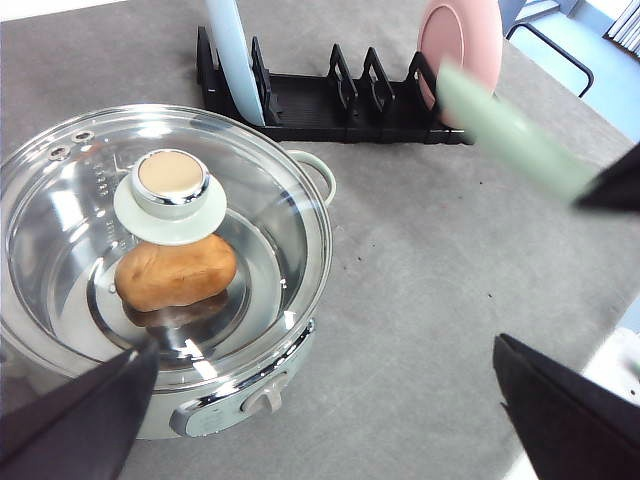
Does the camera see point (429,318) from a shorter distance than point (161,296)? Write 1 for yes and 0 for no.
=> 0
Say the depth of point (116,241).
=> 41.6cm
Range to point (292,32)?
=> 76.5cm
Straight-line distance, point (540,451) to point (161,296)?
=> 32.6cm
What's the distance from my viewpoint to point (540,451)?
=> 9.1cm
